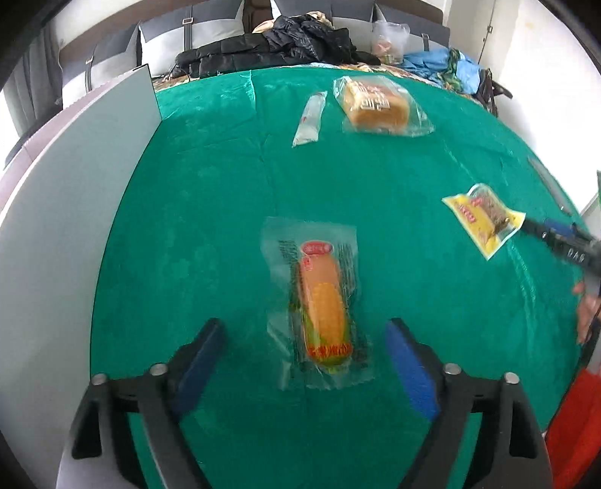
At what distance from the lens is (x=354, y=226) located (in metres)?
0.16

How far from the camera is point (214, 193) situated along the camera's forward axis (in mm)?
175

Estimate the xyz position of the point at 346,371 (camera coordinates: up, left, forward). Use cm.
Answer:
(-6.6, -2.4, 10.7)

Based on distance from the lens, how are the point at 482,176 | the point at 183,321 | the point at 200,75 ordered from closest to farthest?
the point at 183,321, the point at 482,176, the point at 200,75

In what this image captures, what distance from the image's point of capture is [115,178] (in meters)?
0.16

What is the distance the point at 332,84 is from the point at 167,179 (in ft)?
1.06

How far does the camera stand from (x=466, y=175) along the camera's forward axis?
21.2cm

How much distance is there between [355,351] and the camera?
0.11 metres

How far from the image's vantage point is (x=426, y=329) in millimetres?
120

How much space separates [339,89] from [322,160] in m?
0.15

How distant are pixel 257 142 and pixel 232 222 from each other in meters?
0.11

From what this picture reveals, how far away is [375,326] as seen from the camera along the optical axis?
121 millimetres

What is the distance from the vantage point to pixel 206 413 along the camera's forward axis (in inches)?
3.57

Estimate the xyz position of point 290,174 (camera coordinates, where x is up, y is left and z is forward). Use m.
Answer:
(0.058, 0.008, 0.189)

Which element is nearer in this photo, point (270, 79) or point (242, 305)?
point (242, 305)

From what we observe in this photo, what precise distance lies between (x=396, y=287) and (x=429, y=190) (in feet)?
0.36

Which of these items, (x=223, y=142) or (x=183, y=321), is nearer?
(x=183, y=321)
